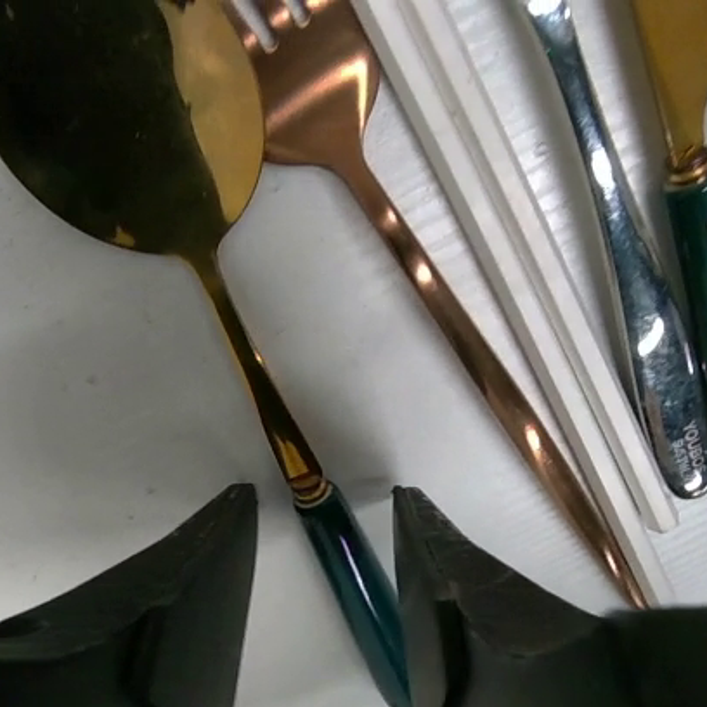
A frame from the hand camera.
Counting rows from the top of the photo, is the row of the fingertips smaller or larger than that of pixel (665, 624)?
The row number is smaller for the fingertips.
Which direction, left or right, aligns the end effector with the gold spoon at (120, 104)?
The answer is left.
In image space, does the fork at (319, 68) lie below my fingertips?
No.
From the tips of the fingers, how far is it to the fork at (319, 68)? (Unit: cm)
Estimated at 8.5cm.
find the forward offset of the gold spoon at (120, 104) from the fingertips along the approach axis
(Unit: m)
0.020m ahead.
